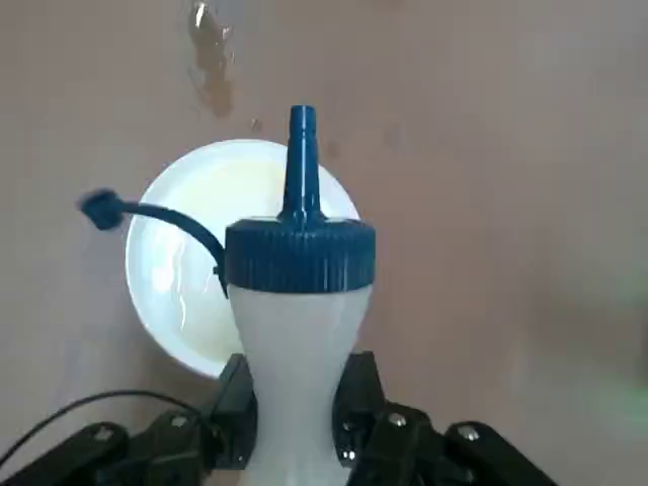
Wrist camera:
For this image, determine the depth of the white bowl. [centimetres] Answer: 28.7 cm.
